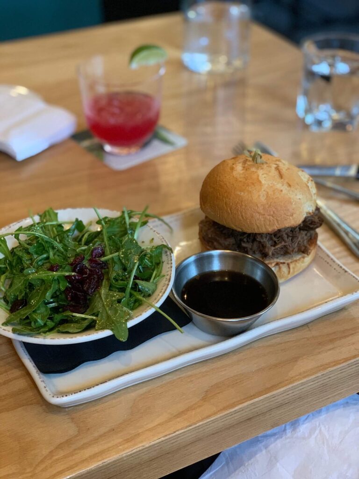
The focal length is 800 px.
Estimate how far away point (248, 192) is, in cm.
65.5
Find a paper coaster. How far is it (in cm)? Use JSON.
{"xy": [133, 159], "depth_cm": 86.1}
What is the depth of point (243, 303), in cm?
63.5
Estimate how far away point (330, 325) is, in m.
0.65
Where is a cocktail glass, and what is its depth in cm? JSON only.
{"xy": [120, 102], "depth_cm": 85.7}
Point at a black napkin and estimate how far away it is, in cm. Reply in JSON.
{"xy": [104, 344], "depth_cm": 61.6}
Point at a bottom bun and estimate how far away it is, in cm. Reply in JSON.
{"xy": [284, 261], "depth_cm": 67.1}
